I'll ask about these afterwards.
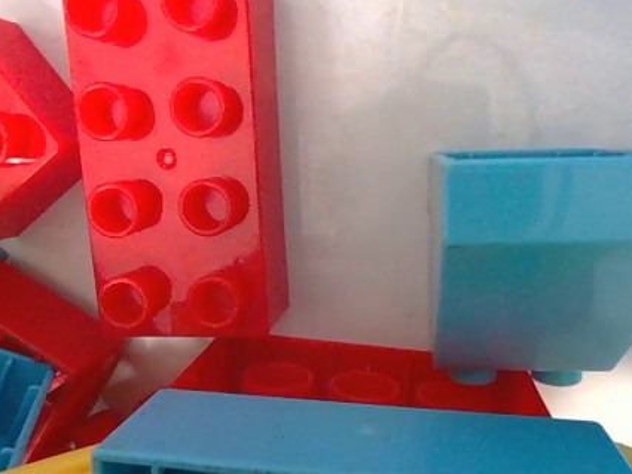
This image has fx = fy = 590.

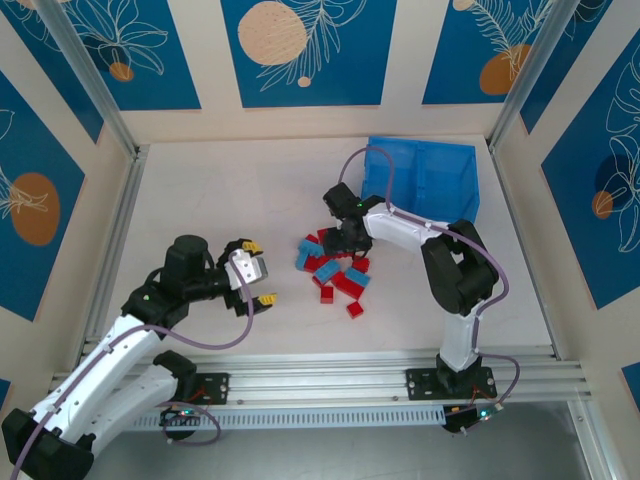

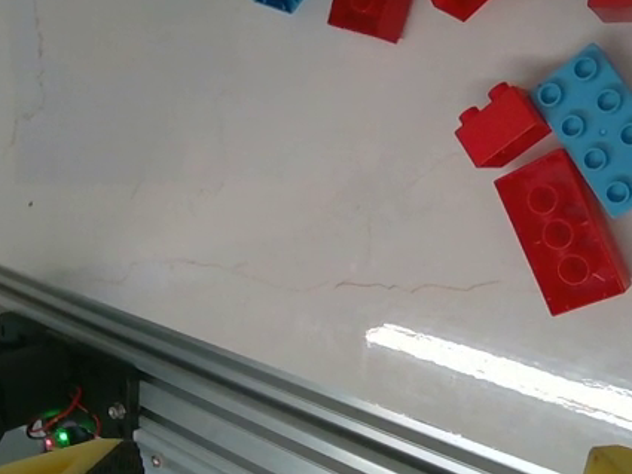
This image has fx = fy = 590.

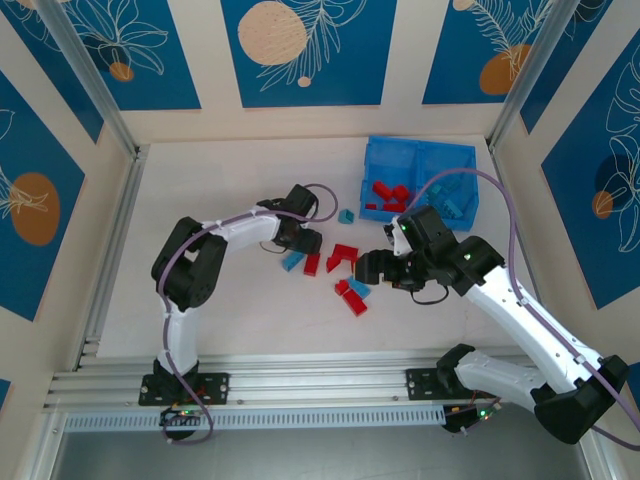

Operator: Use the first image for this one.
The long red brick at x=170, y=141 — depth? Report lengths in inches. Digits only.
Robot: 4.0
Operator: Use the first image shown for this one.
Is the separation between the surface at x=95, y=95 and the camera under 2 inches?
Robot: no
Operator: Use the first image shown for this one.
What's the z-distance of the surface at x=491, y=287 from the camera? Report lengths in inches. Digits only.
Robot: 3.0
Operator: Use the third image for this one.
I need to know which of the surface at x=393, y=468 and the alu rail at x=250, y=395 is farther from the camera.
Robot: alu rail at x=250, y=395
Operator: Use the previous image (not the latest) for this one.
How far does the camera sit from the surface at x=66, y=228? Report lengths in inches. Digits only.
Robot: 19.6
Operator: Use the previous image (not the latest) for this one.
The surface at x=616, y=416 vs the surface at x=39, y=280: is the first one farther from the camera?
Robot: no
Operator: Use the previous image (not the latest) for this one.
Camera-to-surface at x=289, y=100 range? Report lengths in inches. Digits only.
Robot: 13.5
